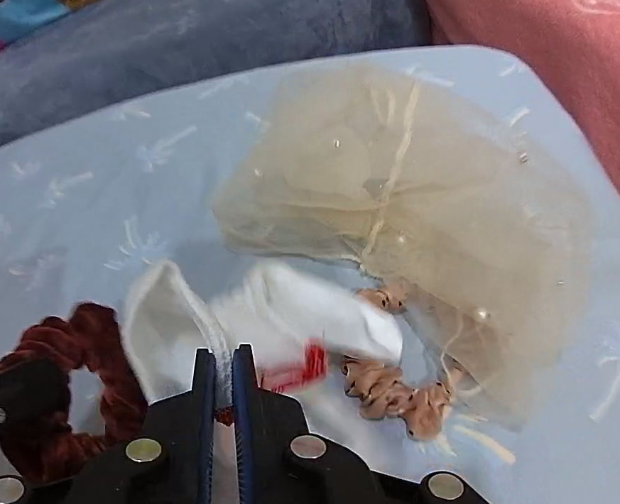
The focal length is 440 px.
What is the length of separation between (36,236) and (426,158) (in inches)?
11.19

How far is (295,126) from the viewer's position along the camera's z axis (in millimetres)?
198

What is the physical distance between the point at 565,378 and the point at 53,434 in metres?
0.218

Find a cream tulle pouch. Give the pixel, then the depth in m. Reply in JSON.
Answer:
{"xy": [404, 186], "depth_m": 0.176}

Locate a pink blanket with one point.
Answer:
[610,16]

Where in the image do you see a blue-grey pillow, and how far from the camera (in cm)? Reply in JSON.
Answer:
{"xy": [220, 8], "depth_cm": 52.9}

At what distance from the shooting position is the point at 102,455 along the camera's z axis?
2.75 inches

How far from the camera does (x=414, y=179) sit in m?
0.173

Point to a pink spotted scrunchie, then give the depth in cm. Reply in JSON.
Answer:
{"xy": [398, 391], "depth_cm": 17.6}

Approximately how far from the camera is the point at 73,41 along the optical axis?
22.40 inches

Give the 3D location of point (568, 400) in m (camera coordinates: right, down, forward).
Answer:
(0.124, 0.066, 0.171)

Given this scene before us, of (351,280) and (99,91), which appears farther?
(99,91)

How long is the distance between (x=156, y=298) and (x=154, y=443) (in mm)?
76

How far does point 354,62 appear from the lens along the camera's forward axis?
35.7 cm

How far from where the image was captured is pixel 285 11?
52.5 centimetres

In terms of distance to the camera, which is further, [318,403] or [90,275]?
[90,275]

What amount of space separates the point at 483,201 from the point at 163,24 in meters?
0.537

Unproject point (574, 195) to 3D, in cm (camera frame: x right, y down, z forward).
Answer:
(16.8, -3.5, 23.8)

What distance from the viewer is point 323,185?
19.3cm

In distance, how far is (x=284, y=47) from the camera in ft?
1.765

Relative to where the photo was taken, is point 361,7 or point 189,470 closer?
point 189,470

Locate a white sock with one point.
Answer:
(278,311)
